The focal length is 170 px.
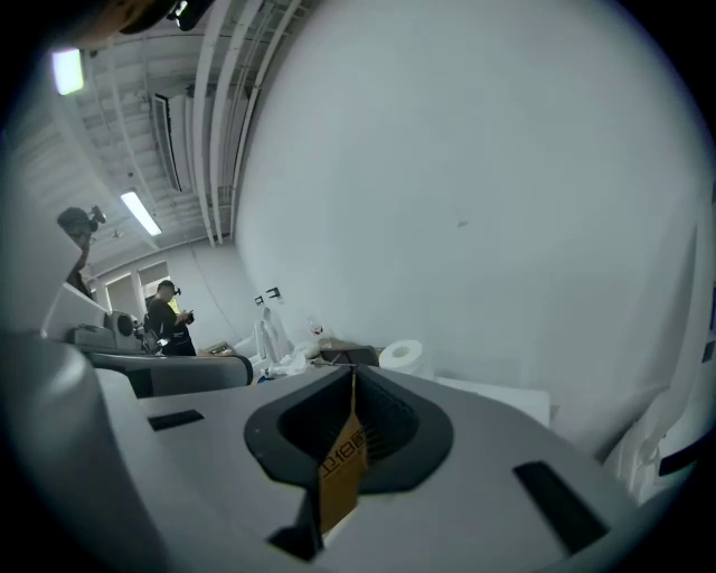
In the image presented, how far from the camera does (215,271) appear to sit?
3.136m

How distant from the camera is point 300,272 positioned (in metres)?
1.091

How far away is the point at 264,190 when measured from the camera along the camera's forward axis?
120.8 centimetres

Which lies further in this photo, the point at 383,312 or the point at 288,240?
the point at 288,240

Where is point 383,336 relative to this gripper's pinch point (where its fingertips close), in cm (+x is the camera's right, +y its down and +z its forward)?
(11.6, 17.1, 58.0)

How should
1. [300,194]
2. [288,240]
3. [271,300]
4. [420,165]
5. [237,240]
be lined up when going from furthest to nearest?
1. [237,240]
2. [271,300]
3. [288,240]
4. [300,194]
5. [420,165]

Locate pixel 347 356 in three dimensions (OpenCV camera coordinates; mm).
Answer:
(-39, 294, 644)

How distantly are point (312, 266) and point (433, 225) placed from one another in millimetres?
705

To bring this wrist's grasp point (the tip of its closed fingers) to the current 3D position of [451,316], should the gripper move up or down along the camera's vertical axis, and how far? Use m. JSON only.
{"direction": "down", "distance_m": 0.043}

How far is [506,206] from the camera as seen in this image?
277 millimetres

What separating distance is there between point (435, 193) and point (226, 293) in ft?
13.682

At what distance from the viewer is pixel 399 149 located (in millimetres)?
402

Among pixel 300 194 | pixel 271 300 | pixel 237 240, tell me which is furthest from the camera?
pixel 237 240

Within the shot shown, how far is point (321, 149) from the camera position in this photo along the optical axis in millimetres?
617

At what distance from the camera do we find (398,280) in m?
0.553

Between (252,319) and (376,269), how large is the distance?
3699 millimetres

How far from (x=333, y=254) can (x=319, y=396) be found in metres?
0.722

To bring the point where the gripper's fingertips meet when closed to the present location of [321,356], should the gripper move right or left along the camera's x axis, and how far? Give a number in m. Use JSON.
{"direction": "left", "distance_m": 0.155}

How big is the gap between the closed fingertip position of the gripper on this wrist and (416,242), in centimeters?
43.9

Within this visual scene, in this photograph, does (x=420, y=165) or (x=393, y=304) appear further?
(x=393, y=304)

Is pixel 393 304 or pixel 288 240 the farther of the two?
pixel 288 240

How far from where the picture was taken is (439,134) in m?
0.316

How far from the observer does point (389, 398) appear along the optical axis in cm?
7.4

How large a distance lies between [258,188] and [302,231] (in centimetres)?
89.7

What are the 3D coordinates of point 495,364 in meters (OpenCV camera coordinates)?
(0.396, 0.233, 0.378)

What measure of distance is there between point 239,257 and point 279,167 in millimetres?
3170

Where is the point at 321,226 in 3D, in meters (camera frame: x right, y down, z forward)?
(-0.170, -0.271, 0.777)
